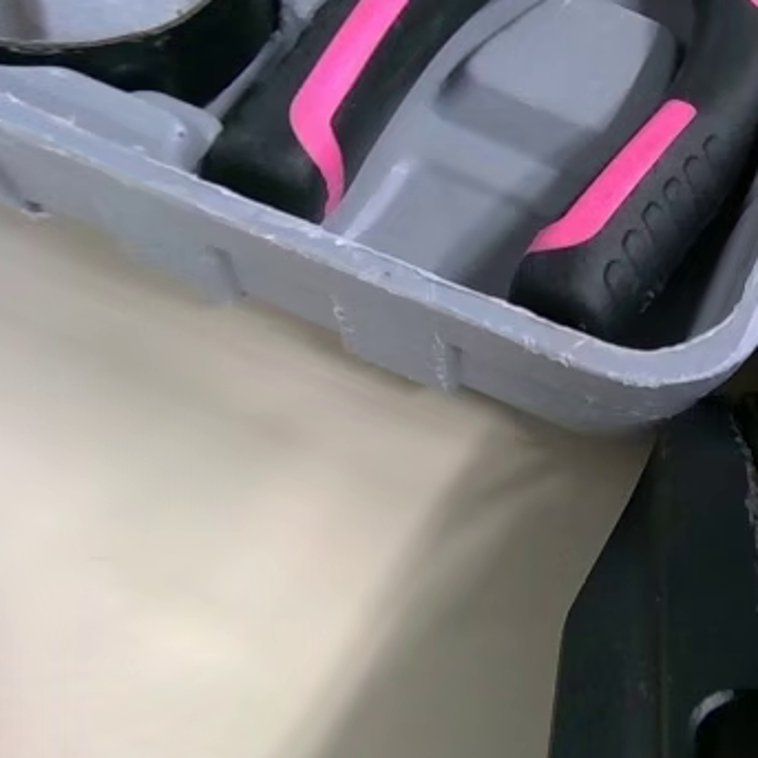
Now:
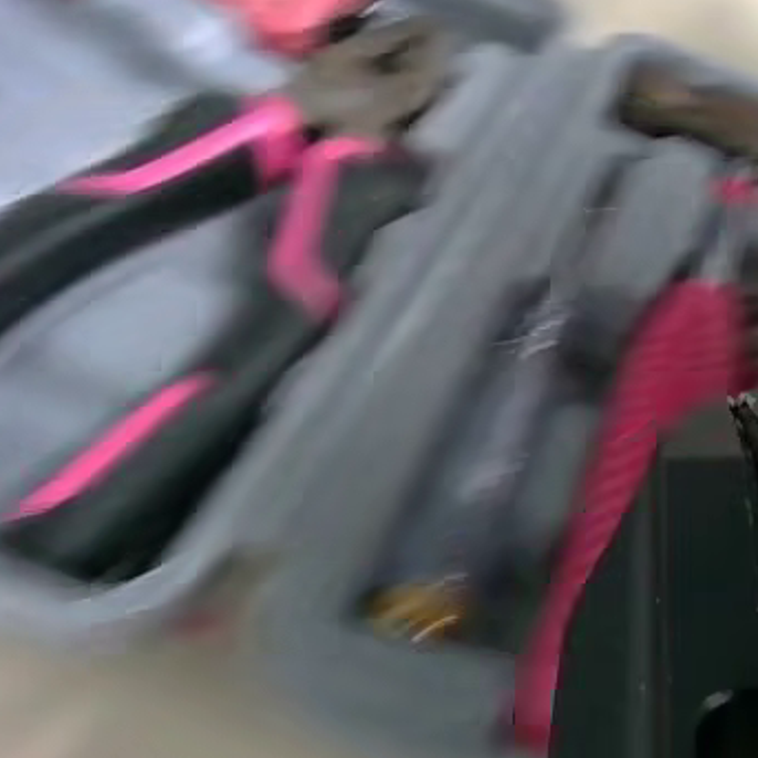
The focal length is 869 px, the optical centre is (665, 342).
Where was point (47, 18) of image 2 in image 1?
out of view
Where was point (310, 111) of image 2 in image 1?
out of view
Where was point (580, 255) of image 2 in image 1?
out of view
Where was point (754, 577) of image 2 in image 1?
on the gripper
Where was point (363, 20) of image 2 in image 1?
out of view
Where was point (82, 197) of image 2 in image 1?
out of view
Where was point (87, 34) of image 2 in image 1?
out of view
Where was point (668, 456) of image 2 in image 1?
on the gripper
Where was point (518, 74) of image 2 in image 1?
out of view
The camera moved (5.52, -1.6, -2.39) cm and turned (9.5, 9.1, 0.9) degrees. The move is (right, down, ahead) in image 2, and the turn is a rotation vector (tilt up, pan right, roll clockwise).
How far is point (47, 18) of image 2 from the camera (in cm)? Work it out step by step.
Same point in image 1: out of view, so can't triangulate
Depth by eye ~ 17.1 cm
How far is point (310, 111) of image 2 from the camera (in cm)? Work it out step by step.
Same point in image 1: out of view, so can't triangulate
Depth by eye ~ 17.4 cm
